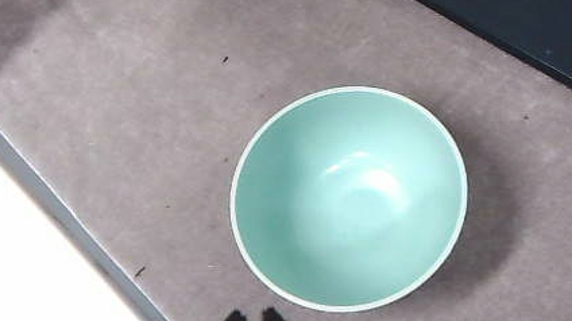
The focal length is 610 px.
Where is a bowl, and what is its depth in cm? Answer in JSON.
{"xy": [350, 186], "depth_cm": 36.5}
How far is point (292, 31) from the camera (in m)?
0.42
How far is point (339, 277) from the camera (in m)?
0.34
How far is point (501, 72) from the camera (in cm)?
35.9
